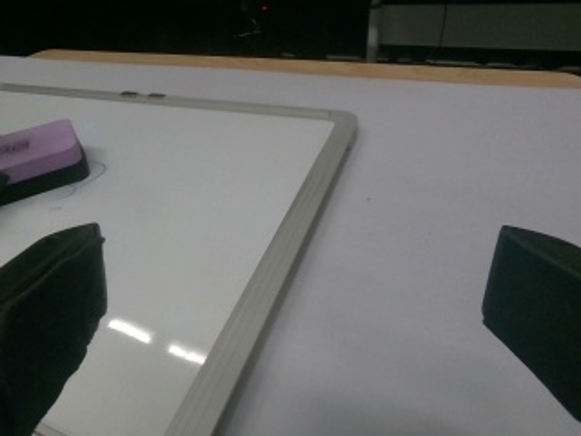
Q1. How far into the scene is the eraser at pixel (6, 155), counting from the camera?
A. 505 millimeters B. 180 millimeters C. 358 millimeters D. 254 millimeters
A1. D. 254 millimeters

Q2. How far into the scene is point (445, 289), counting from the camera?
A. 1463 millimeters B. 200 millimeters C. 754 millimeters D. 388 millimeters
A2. B. 200 millimeters

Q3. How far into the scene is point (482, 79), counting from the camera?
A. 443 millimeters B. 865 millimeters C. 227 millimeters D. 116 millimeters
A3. A. 443 millimeters

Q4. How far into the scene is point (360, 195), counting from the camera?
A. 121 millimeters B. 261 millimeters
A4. B. 261 millimeters

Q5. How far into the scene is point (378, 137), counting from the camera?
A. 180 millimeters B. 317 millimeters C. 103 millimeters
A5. B. 317 millimeters

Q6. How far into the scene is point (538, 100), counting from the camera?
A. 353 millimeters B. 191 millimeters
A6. A. 353 millimeters

